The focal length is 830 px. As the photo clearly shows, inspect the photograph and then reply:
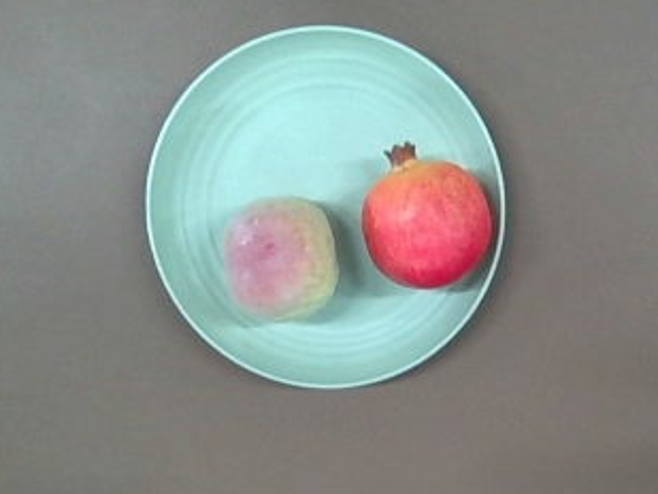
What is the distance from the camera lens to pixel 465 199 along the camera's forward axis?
1.557ft

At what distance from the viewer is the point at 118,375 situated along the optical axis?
22.65 inches

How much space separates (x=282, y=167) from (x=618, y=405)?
0.273m

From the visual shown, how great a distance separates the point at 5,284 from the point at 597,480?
1.397ft

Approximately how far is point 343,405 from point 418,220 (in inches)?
6.17

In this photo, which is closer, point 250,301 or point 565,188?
point 250,301

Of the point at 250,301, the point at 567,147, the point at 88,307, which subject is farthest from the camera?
the point at 88,307

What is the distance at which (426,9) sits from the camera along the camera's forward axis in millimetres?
533

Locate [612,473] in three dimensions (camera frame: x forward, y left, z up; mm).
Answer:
(535, -193, -154)

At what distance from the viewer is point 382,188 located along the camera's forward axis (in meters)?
0.484

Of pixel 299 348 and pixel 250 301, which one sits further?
pixel 299 348

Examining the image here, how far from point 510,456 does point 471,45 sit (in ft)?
0.891

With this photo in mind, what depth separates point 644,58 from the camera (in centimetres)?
51.8

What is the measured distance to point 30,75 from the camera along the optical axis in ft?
1.866

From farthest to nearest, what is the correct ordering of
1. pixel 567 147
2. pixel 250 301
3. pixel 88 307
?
pixel 88 307 > pixel 567 147 > pixel 250 301

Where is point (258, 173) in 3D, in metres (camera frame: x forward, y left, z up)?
(0.546, 0.044, 0.046)

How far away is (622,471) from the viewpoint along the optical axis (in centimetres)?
53.4

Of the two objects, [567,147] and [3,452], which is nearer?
[567,147]

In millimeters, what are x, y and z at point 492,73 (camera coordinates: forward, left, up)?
(531, -105, 109)

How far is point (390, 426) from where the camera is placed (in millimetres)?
553

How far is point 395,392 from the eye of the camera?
551 millimetres

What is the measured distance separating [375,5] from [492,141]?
113 mm

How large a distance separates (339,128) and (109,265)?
0.181 meters
